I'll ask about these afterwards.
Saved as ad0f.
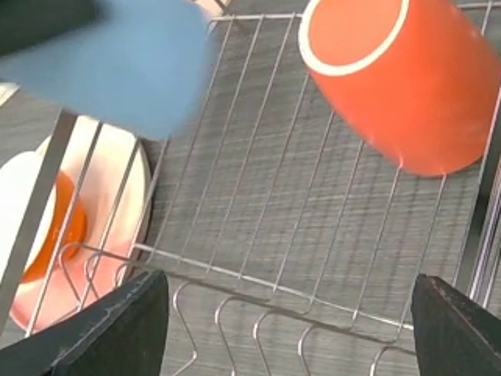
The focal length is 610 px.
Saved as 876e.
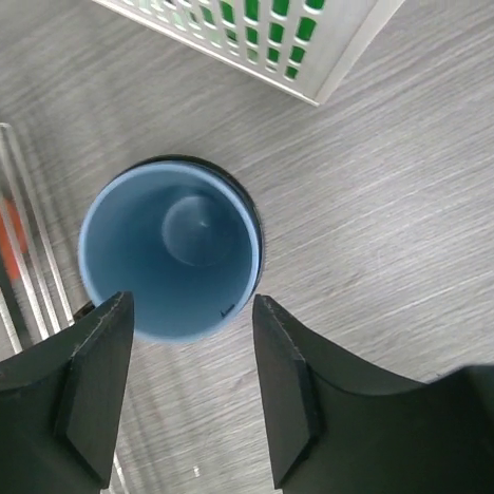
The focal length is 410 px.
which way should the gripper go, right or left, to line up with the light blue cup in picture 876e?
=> left
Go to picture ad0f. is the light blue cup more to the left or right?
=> left
